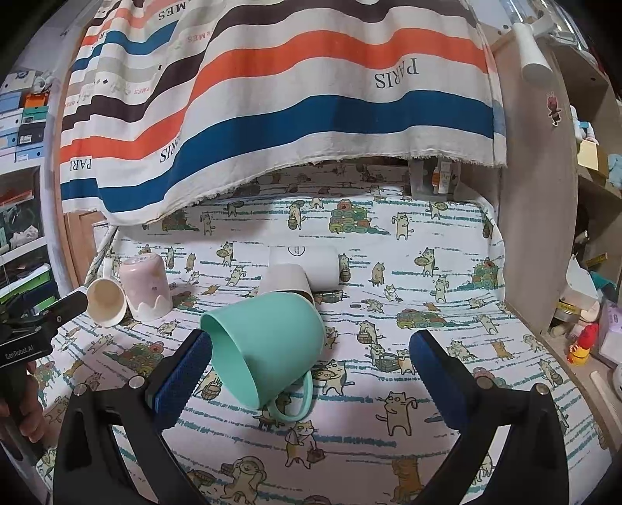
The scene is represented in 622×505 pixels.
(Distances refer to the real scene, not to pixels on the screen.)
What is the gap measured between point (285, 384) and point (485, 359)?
0.232 metres

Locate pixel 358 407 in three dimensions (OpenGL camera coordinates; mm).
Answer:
(42, -128, -180)

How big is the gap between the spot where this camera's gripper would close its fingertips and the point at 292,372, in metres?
0.070

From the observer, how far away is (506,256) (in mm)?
334

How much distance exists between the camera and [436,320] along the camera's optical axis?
0.997 ft

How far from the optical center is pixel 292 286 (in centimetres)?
27.4

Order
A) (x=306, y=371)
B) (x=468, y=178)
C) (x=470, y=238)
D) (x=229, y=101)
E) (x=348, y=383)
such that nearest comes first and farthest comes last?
(x=306, y=371) < (x=348, y=383) < (x=229, y=101) < (x=470, y=238) < (x=468, y=178)

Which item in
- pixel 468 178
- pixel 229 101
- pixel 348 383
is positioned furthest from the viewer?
pixel 468 178

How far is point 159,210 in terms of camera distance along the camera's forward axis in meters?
0.400

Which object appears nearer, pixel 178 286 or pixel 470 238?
pixel 470 238

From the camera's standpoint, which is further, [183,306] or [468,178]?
[468,178]

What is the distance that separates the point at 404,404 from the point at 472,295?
1.003ft

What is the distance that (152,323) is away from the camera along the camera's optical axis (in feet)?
0.997

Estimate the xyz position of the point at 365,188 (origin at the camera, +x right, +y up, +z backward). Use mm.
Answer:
(116, 158, -489)

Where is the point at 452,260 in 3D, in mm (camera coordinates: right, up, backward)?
(265, 3, -394)

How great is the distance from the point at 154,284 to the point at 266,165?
27.1cm

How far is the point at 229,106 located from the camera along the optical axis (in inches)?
12.11

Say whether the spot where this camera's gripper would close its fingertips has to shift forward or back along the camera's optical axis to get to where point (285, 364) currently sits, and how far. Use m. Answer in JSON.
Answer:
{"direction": "forward", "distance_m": 0.041}

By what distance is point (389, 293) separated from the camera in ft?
1.333

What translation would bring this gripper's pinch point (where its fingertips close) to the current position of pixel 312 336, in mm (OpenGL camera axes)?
(0, -24, -58)

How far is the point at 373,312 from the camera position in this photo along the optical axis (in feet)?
1.108

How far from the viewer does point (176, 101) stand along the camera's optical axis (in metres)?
0.372

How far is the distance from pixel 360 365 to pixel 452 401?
0.181 m

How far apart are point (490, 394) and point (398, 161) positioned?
0.582 meters

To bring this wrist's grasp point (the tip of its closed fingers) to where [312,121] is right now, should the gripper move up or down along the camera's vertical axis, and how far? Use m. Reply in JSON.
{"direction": "up", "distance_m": 0.256}

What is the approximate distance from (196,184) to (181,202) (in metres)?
0.052

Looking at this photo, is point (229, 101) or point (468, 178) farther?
point (468, 178)
